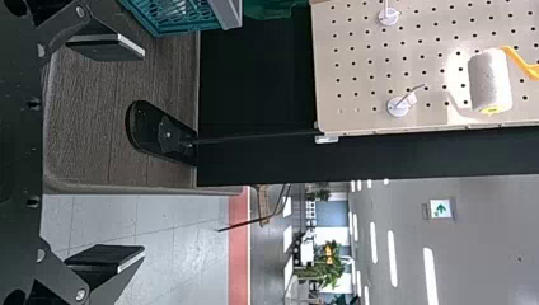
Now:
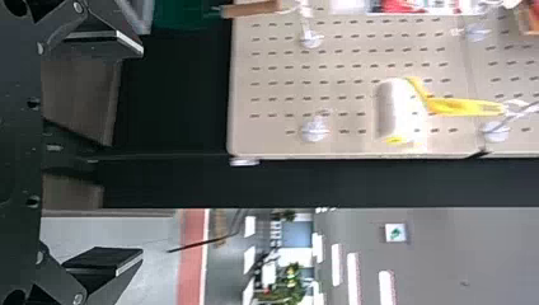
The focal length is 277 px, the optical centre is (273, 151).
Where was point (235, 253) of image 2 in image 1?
[276, 232]
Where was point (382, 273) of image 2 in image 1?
[425, 250]
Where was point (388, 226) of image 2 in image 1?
[432, 202]
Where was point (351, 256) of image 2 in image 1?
[390, 234]
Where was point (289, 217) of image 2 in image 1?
[323, 197]
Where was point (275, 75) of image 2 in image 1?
[355, 55]
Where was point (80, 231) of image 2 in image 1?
[146, 213]
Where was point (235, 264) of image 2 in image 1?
[277, 243]
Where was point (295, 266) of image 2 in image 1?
[332, 244]
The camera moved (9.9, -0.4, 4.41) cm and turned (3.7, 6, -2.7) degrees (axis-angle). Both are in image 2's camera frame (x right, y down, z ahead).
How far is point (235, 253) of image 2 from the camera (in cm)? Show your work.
Match in image 1: (276, 232)
Lens distortion: small
Without the rotation = (276, 232) rotated by (-3.7, -6, 2.7) degrees = (242, 252)
Shift in x = 242 - 235 = 7 px, too small to triangulate
Depth ≈ 382.4 cm
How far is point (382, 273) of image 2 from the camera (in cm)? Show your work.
Match in image 1: (425, 250)
Lens distortion: small
Without the rotation = (425, 250) rotated by (-3.7, -6, 2.7) degrees = (387, 271)
Shift in x = 387 - 382 = 5 px, too small to triangulate
Depth ≈ 366.7 cm
